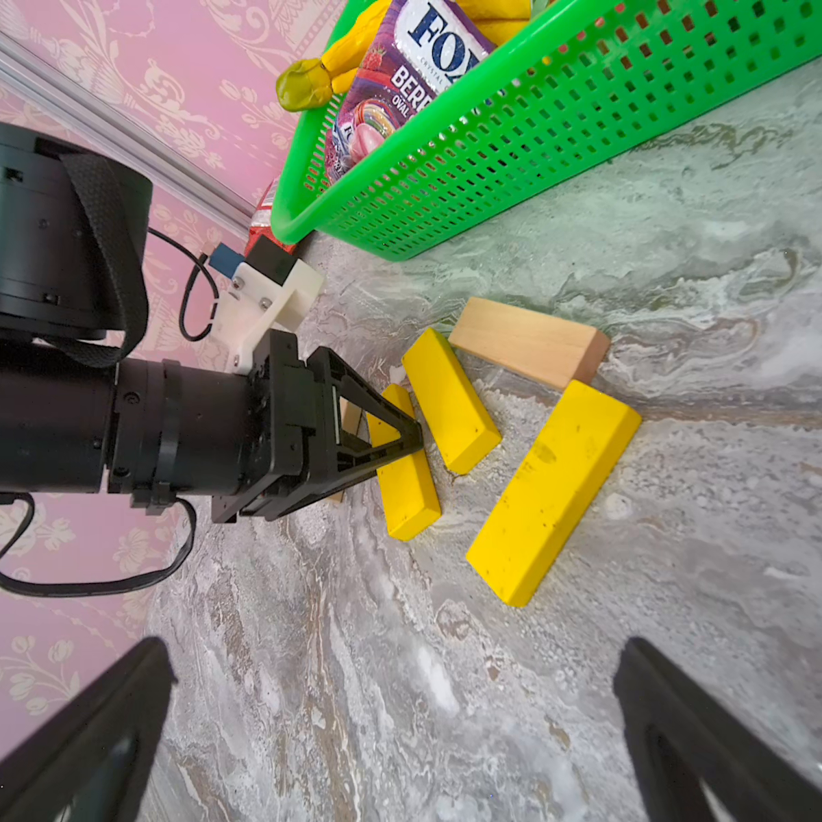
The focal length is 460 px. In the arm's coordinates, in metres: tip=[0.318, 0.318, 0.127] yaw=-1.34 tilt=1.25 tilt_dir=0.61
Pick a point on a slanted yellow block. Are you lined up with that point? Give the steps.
Slanted yellow block: pixel (466, 435)
Going straight down, the gripper lands at: (637, 702)
Offset right in the picture ≈ -0.045 m
Offset up in the picture ≈ 0.112 m
Picture right, in the arm's axes = (cos(yaw), sin(yaw)) = (cos(-1.34), sin(-1.34)) = (0.229, -0.973)
Picture up, in the arm's axes = (-sin(yaw), cos(yaw)) = (0.973, 0.229)
Move = offset right × picture right + offset up × picture up = -0.045 × (0.229, -0.973) + 0.112 × (0.973, 0.229) = (0.099, 0.069) m
New position = tip + move = (0.318, 0.318) + (0.099, 0.069) = (0.417, 0.387) m
Distance to move = √(0.099² + 0.069²) = 0.121 m
Lined up (within 0.02 m)? 0.121 ≥ 0.02, so no
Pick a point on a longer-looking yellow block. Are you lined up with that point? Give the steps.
Longer-looking yellow block: pixel (590, 429)
Going straight down, the gripper lands at: (637, 702)
Offset right in the picture ≈ 0.015 m (measured parallel to the ground, though from here the point appears left of the landing spot)
Offset up in the picture ≈ 0.088 m
Picture right, in the arm's axes = (cos(yaw), sin(yaw)) = (cos(-1.34), sin(-1.34)) = (0.229, -0.973)
Picture up, in the arm's axes = (-sin(yaw), cos(yaw)) = (0.973, 0.229)
Move = offset right × picture right + offset up × picture up = 0.015 × (0.229, -0.973) + 0.088 × (0.973, 0.229) = (0.089, 0.006) m
New position = tip + move = (0.318, 0.318) + (0.089, 0.006) = (0.407, 0.324) m
Distance to move = √(0.089² + 0.006²) = 0.089 m
Lined up (within 0.02 m)? 0.089 ≥ 0.02, so no
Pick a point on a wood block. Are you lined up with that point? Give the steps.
Wood block: pixel (553, 349)
Going straight down, the gripper lands at: (637, 702)
Offset right in the picture ≈ 0.010 m (measured parallel to the ground, though from here the point appears left of the landing spot)
Offset up in the picture ≈ 0.131 m
Picture right, in the arm's axes = (cos(yaw), sin(yaw)) = (cos(-1.34), sin(-1.34)) = (0.229, -0.973)
Picture up, in the arm's axes = (-sin(yaw), cos(yaw)) = (0.973, 0.229)
Move = offset right × picture right + offset up × picture up = 0.010 × (0.229, -0.973) + 0.131 × (0.973, 0.229) = (0.130, 0.020) m
New position = tip + move = (0.318, 0.318) + (0.130, 0.020) = (0.448, 0.338) m
Distance to move = √(0.130² + 0.020²) = 0.132 m
Lined up (within 0.02 m)? 0.132 ≥ 0.02, so no
